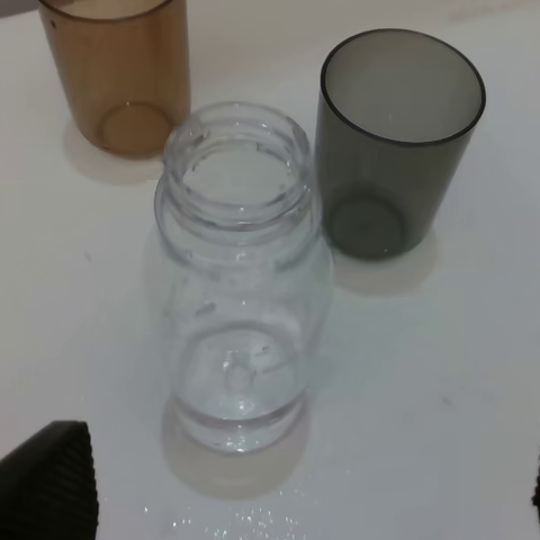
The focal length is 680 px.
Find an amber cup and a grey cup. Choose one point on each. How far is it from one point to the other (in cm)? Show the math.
Amber cup: pixel (118, 50), depth ≈ 33.4 cm
Grey cup: pixel (384, 83), depth ≈ 33.2 cm
Offset in the image plane ≈ 13.0 cm
Depth offset = 33.4 - 33.2 = 0.2 cm
Total distance = sqrt(offset in the image plane^2 + depth offset^2) = sqrt(13.0^2 + 0.2^2) = 13.0 cm
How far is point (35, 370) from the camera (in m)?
0.32
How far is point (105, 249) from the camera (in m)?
0.36
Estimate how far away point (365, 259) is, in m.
0.36
